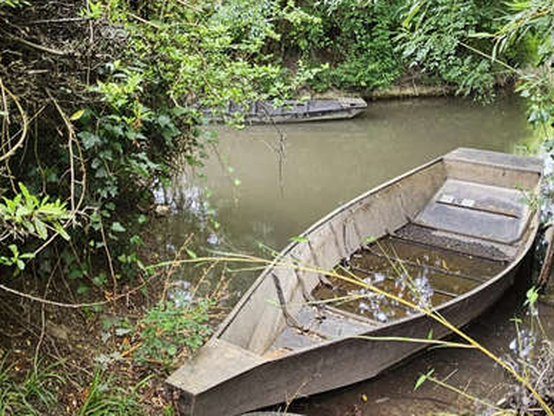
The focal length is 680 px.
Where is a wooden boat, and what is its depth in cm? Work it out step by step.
Position in the image: (371, 283)
Endpoints: (180, 409), (544, 170)
Apparent size = √((544 - 180)² + (409 - 170)²) = 435 px
Actual size ≈ 253.6 cm
Distance = focal length · actual size / apparent size = 680 · 253.6 / 435 = 396.4 cm
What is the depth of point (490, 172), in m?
5.32
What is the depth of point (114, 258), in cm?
333.6
